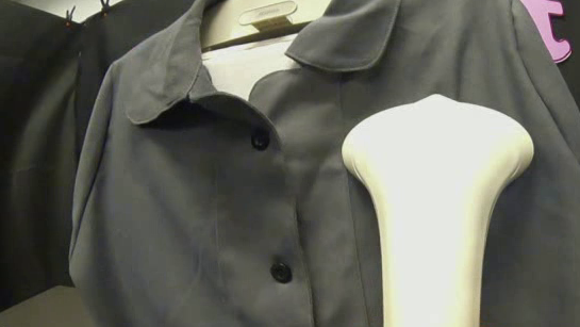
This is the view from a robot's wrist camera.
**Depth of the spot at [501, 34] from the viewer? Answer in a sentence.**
From the lens, the spot at [501, 34] is about 22.5 cm away.

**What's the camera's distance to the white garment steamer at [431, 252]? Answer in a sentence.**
The camera sees the white garment steamer at [431, 252] at a depth of 11.3 cm.

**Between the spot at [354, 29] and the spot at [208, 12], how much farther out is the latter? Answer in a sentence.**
Depth-wise, the spot at [208, 12] exceeds the spot at [354, 29] by 8.9 cm.

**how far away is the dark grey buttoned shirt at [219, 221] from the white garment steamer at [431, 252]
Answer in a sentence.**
The actual distance between the white garment steamer at [431, 252] and the dark grey buttoned shirt at [219, 221] is close to 19.3 cm.

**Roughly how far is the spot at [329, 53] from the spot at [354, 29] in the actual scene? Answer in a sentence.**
The distance of the spot at [329, 53] from the spot at [354, 29] is about 3.0 cm.

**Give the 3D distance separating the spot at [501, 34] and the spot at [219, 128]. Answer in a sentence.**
Between the spot at [501, 34] and the spot at [219, 128], the distance is 24.0 cm.

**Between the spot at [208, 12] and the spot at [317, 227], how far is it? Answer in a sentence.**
The real-world distance between the spot at [317, 227] and the spot at [208, 12] is approximately 28.2 cm.

